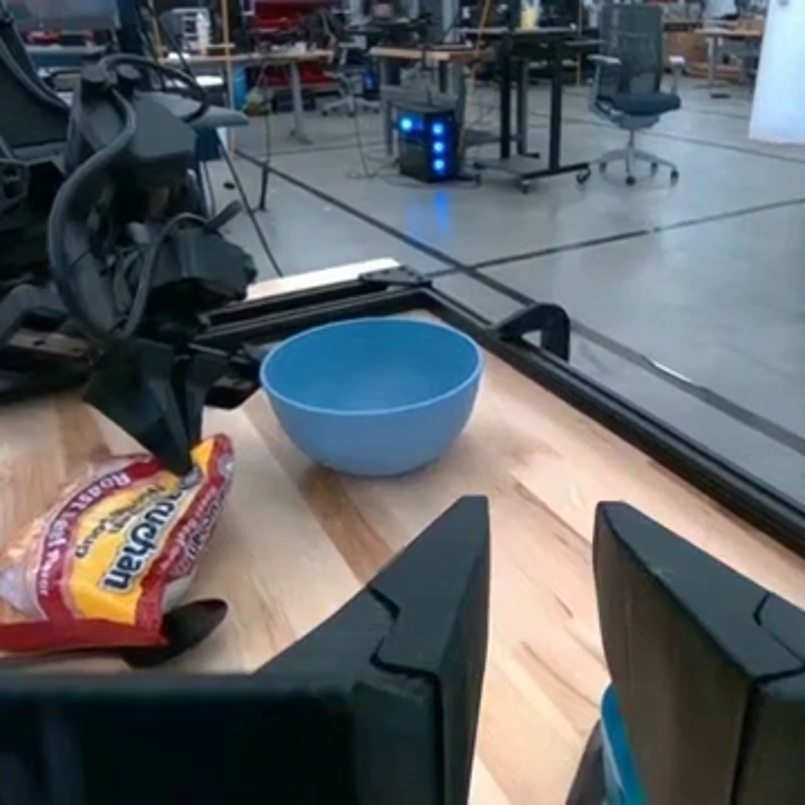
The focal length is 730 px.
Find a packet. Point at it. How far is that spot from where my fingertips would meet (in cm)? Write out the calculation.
Where the fingertips would meet: pixel (547, 531), depth ≈ 10.9 cm
Packet: pixel (97, 548), depth ≈ 36.4 cm
Ahead = object depth - fingertip depth = 36.4 - 10.9 = 25.5 cm
Right of the fingertips ≈ -20.1 cm
Down from the fingertips ≈ 5.3 cm
Straight-line distance = sqrt(ahead^2 + right^2 + down^2) = sqrt(25.5^2 + (-20.1)^2 + 5.3^2) = 32.9 cm
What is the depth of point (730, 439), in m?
2.23
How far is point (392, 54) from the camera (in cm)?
512.2
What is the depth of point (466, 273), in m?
3.56
